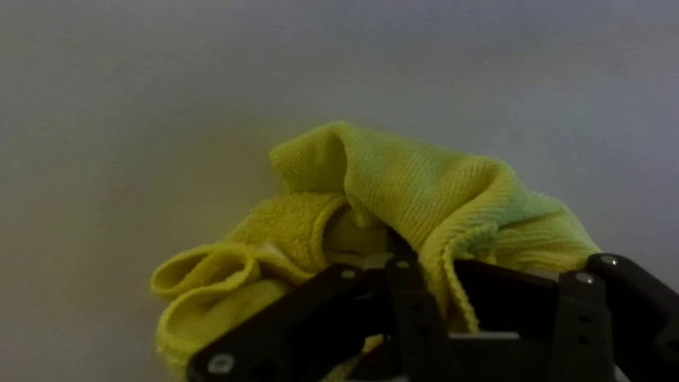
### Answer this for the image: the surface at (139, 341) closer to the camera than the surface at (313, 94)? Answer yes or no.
No

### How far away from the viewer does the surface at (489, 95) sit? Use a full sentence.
From the viewpoint of this photo, the surface at (489, 95) is 170 mm away.

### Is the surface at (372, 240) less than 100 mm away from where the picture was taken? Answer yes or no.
No

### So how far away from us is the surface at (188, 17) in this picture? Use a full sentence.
The surface at (188, 17) has a depth from the camera of 175 mm.

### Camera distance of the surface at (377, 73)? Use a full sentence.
In camera coordinates, the surface at (377, 73) has a depth of 173 mm.

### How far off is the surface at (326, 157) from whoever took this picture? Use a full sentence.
Seen from the camera, the surface at (326, 157) lies at a depth of 168 mm.

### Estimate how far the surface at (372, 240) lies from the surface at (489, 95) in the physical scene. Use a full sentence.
The segment joining the surface at (489, 95) and the surface at (372, 240) has a length of 82 mm.

